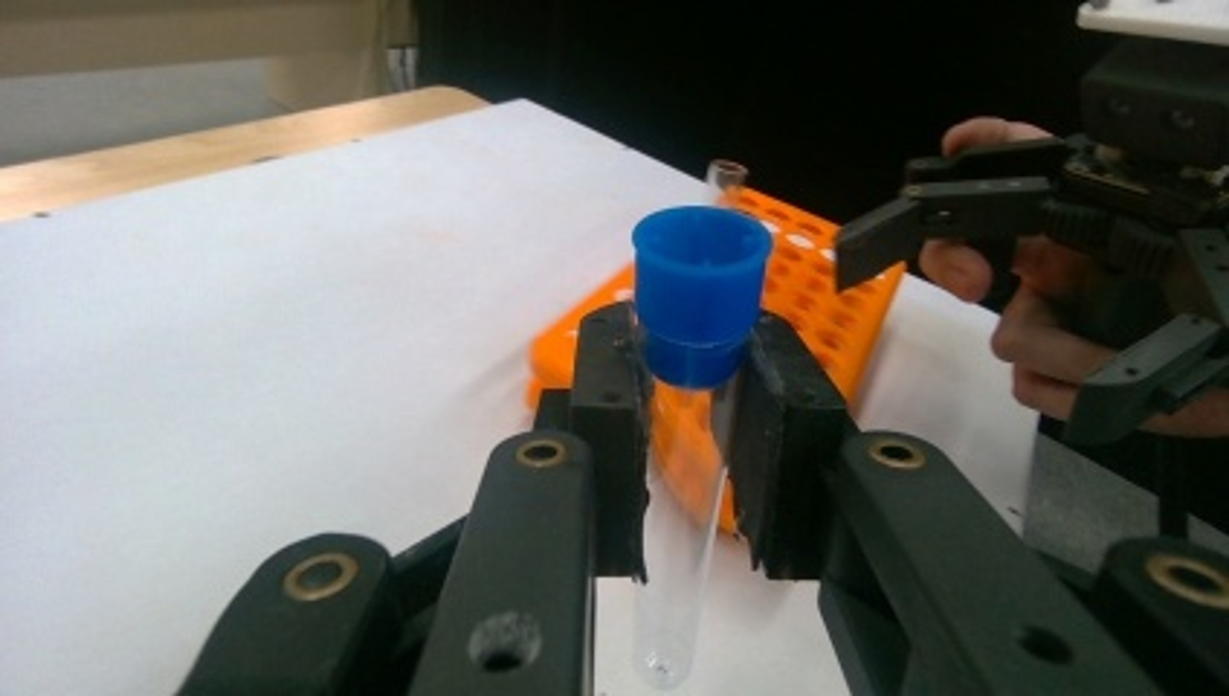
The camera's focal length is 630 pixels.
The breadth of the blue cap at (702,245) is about 1.7 cm.
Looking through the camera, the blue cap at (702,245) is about 9.4 cm away.
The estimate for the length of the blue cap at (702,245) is 2.6 cm.
